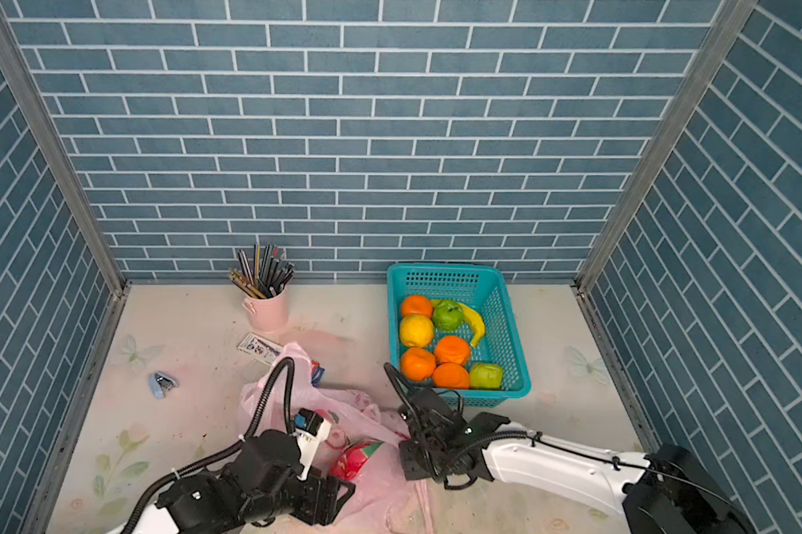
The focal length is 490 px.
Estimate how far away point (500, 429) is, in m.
0.630
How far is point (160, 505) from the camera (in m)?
0.541
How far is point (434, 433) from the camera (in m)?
0.700
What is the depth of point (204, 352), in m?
1.096
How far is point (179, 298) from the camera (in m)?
1.219
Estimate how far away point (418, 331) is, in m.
1.058
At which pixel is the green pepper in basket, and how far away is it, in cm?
(448, 313), 109.7 cm
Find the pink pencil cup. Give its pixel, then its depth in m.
(266, 315), 1.081 m
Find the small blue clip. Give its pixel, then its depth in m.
(159, 382), 1.023 m
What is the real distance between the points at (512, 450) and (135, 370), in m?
0.806
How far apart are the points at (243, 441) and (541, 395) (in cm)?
70.8
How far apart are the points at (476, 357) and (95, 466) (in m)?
0.810
